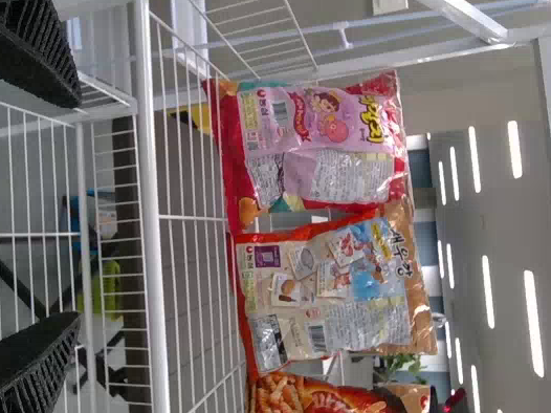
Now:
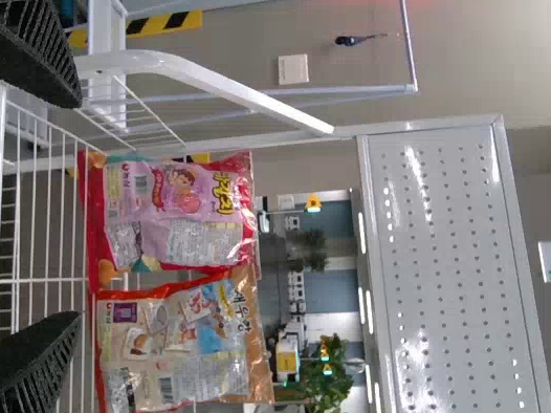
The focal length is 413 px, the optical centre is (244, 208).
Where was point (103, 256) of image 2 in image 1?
[244, 194]
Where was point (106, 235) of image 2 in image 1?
[247, 170]
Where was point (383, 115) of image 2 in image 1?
hidden
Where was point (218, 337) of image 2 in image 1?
[375, 282]
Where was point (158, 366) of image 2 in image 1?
[308, 313]
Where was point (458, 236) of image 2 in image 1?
out of view
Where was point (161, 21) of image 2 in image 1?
out of view
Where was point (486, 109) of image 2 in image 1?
out of view
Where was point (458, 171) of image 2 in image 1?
out of view
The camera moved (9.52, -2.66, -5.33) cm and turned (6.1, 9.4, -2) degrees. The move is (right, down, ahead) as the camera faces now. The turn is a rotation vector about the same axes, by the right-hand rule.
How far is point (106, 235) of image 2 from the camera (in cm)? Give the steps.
Same point in image 1: (247, 170)
Lens distortion: small
Without the rotation = (247, 170) rotated by (-6.1, -9.4, 2) degrees = (179, 213)
Disparity in x = 179 - 106 = 73 px
Pixels from centre = 179 - 244 = -65 px
Depth = (focal length * move right - pixels from centre * move ahead) / disparity = (413 * 9.52 - (-65) * (-5.33)) / 73 = (3931.76 - 346.45) / 73 = 3585.31 / 73 = 49.1 cm
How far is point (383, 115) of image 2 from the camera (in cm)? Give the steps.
Same point in image 1: hidden, so can't triangulate
Depth by eye ≈ 155.1 cm
